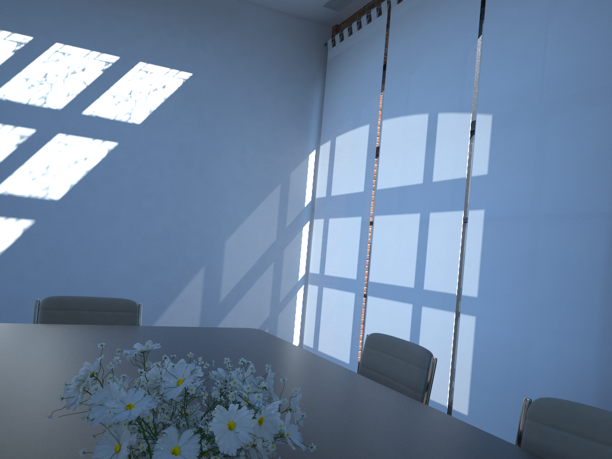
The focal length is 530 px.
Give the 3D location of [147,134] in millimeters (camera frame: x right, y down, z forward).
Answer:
(-1627, -1188, 5431)

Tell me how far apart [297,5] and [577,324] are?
4523 mm

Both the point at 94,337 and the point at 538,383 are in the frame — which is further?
the point at 538,383

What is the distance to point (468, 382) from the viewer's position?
373 centimetres

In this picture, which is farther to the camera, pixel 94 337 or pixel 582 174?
pixel 582 174

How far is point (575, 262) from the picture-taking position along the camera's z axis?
305 cm

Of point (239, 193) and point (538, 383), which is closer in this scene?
point (538, 383)

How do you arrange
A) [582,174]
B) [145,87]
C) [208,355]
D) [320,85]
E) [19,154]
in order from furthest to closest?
[320,85] > [145,87] > [19,154] > [582,174] > [208,355]

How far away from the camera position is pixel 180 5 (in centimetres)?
554

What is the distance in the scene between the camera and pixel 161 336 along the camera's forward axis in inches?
99.5

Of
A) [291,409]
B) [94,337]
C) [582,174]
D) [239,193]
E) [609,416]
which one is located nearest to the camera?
[291,409]

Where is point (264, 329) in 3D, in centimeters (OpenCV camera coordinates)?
(-47, 89, 604)

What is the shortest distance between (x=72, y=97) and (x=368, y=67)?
292 cm

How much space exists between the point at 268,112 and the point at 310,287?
2042mm

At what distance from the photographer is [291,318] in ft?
20.3

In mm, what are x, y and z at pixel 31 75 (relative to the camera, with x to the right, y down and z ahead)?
(-2568, -1640, 4963)

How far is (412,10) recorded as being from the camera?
15.5ft

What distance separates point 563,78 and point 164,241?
394 cm

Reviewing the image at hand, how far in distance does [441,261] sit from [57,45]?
4.09 meters

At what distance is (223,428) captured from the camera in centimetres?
60

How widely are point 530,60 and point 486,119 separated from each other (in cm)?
48

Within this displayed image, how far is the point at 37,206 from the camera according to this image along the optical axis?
501cm

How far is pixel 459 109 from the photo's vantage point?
4.05m
